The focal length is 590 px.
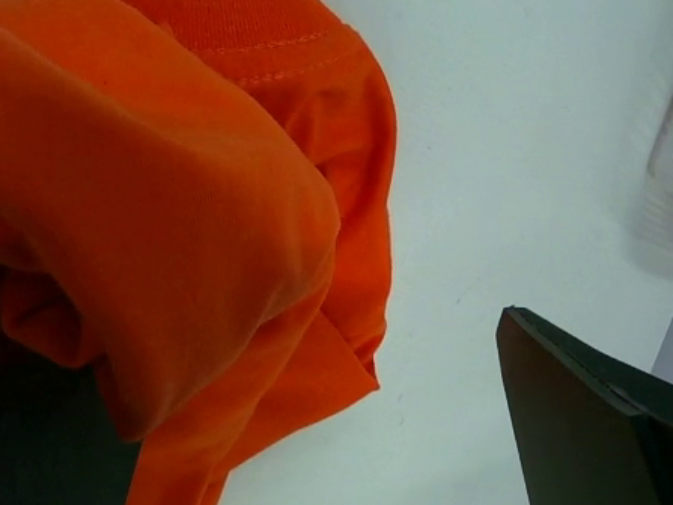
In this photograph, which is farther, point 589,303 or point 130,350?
point 589,303

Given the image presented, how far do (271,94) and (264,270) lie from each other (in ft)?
0.228

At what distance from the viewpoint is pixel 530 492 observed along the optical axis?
4.85 inches

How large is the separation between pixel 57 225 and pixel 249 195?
0.031 metres

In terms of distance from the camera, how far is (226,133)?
10.8cm

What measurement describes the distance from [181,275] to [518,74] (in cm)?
22.7

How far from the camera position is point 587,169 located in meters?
0.353

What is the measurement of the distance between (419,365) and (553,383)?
0.191m

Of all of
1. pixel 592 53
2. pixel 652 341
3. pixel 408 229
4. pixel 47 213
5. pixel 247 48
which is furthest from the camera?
pixel 652 341

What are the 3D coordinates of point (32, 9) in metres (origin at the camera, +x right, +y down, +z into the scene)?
(-0.049, -0.039, 0.095)

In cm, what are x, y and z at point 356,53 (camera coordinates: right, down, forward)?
(0.6, -6.1, 18.0)

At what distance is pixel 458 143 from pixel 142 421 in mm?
194

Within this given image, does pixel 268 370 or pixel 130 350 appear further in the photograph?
pixel 268 370

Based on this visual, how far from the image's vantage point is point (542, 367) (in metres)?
0.113

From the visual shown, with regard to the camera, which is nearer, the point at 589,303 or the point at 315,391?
the point at 315,391

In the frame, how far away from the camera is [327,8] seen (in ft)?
0.581

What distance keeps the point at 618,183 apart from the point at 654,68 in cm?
7.6

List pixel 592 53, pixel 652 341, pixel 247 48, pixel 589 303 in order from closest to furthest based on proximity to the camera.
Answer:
pixel 247 48 < pixel 592 53 < pixel 589 303 < pixel 652 341

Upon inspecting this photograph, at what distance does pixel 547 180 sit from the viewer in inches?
12.71

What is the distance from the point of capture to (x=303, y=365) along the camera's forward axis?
7.85 inches

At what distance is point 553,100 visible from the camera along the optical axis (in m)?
0.302

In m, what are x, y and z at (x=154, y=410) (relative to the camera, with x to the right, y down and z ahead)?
(-0.032, 0.028, 0.105)

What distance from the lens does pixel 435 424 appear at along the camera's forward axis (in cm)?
32.6
